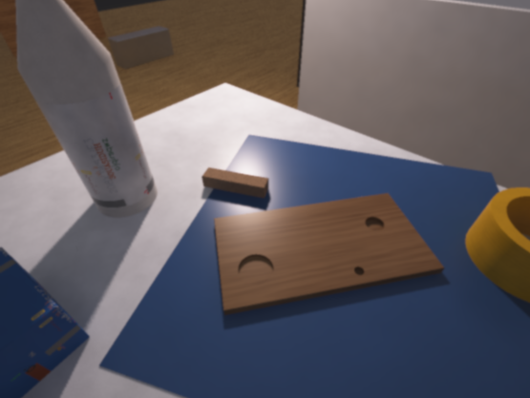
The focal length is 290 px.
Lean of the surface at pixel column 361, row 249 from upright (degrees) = 90
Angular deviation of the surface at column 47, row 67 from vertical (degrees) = 26
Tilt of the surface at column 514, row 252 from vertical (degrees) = 0
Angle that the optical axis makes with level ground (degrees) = 43
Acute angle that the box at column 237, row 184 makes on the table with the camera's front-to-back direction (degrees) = 74
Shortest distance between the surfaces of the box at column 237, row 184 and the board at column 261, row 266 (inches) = 1
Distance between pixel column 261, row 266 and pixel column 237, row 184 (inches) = 4
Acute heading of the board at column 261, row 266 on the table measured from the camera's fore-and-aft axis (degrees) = 79
